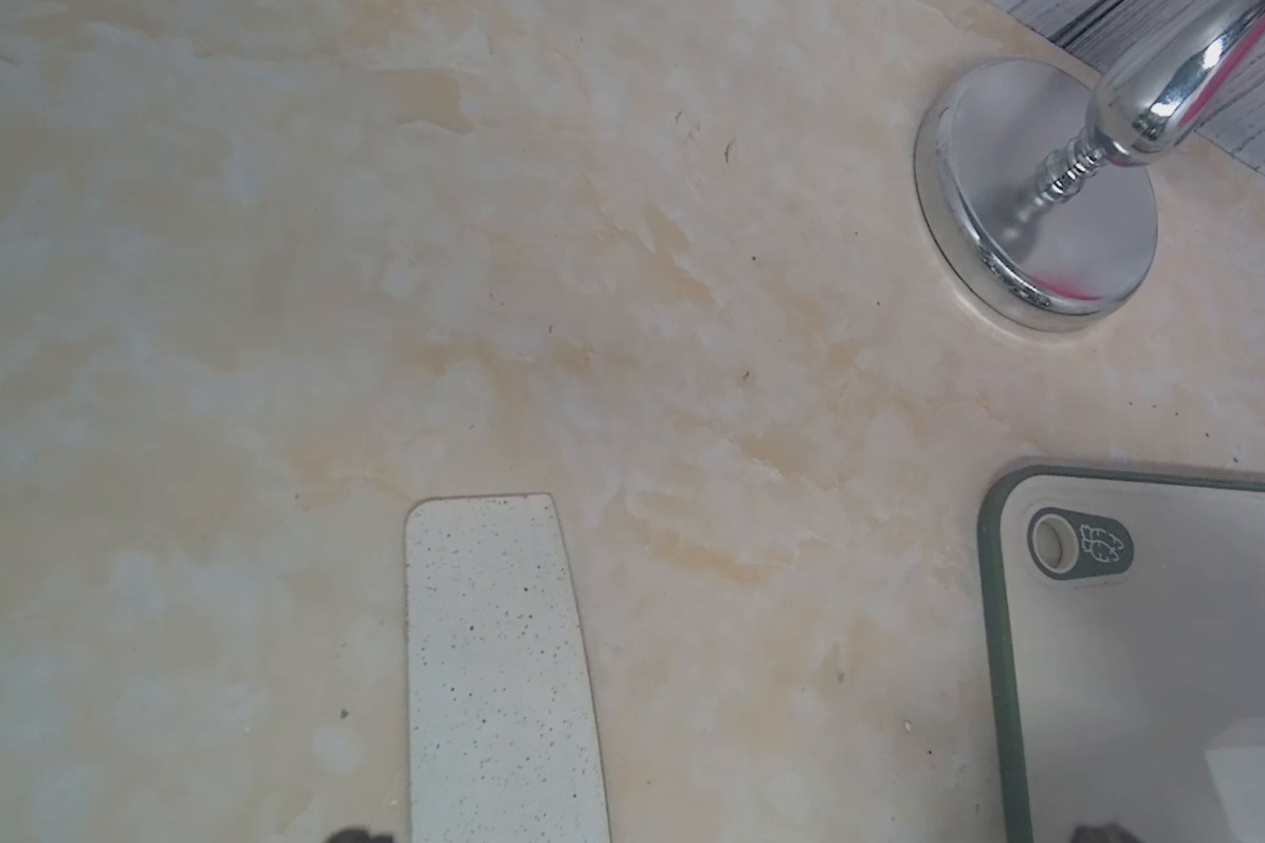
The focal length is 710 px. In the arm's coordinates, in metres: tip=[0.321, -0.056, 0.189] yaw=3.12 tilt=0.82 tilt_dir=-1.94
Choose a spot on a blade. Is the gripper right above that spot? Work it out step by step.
Blade: at (502, 764)
Where the gripper would land: (525, 712)
Gap right in the picture ≈ -0.007 m
Gap up in the picture ≈ -0.016 m
Picture right, in the arm's axes = (cos(yaw), sin(yaw)) = (cos(3.12), sin(3.12)) = (-1.000, 0.022)
Picture up, in the arm's axes = (-sin(yaw), cos(yaw)) = (-0.022, -1.000)
Move = gap right * picture right + gap up * picture up = -0.007 * (-1.000, 0.022) + (-0.016) * (-0.022, -1.000) = (0.007, 0.016) m
Goal = tip + move = (0.321, -0.056) + (0.007, 0.016) = (0.328, -0.040) m
Length of the move = sqrt(0.007^2 + 0.016^2) = 0.017 m
Lined up (within 0.02 m)? 0.017 < 0.02, so yes
